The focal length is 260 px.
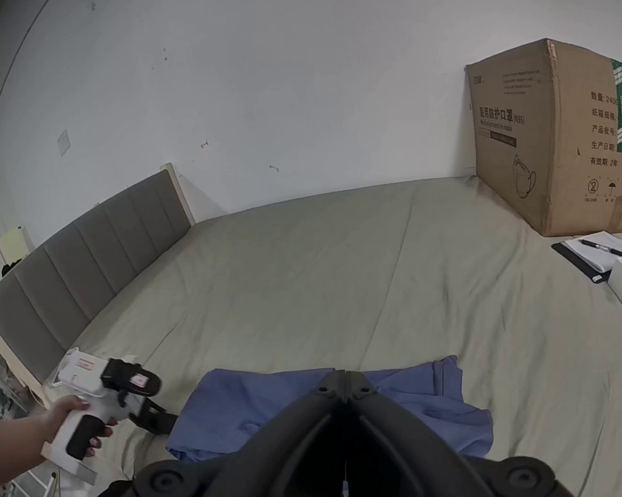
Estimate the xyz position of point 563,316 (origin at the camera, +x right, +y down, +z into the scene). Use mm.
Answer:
(420, 109, 279)

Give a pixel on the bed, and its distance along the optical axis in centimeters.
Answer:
(331, 255), 65.7 centimeters

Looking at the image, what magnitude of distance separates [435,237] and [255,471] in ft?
2.121

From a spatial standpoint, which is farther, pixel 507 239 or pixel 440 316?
pixel 507 239

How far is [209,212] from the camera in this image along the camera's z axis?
140.2 centimetres

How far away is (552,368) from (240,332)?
548mm

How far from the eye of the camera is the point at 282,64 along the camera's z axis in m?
0.946

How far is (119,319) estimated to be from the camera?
2.255 ft

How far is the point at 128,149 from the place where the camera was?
129.3cm

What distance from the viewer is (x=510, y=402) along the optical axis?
21.8 cm

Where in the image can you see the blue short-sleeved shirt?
(236, 408)

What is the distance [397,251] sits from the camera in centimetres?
59.3

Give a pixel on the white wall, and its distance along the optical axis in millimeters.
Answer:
[284,60], 934 millimeters

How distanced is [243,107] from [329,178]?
536 millimetres

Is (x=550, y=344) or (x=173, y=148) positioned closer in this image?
(x=550, y=344)

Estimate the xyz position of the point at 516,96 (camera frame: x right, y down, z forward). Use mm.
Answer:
(547, -440, 480)

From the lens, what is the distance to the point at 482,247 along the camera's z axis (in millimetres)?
510

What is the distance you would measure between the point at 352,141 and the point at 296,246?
1.941ft

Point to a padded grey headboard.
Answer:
[94,255]

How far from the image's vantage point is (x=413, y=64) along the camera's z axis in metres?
0.831

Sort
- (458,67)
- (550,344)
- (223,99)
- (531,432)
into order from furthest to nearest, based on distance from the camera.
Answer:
(223,99) > (458,67) > (550,344) > (531,432)

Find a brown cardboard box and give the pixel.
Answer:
(568, 138)
